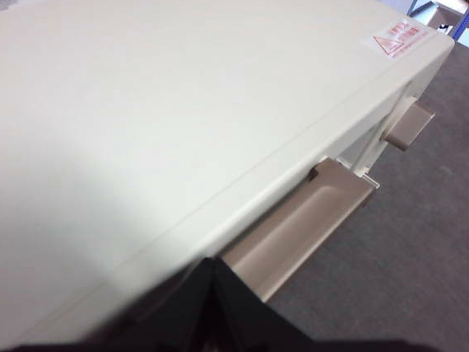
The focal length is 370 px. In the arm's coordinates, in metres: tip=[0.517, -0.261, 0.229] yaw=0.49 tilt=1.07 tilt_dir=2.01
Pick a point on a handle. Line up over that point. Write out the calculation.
Handle: at (301, 223)
Going straight down, the gripper lands at: (214, 285)
Offset right in the image ≈ 0.039 m
Offset up in the image ≈ 0.036 m
Image right, in the arm's axes = (cos(yaw), sin(yaw)) = (cos(0.49), sin(0.49)) = (0.882, 0.471)
Image up, in the arm's axes = (-sin(yaw), cos(yaw)) = (-0.471, 0.882)
Move = offset right · image right + offset up · image up = 0.039 · (0.882, 0.471) + 0.036 · (-0.471, 0.882) = (0.017, 0.050) m
Target = tip + move = (0.517, -0.261) + (0.017, 0.050) = (0.534, -0.211) m
Distance to move = √(0.017² + 0.050²) = 0.053 m
Lined up to begin with (within 0.02 m)? 0.053 ≥ 0.02, so no
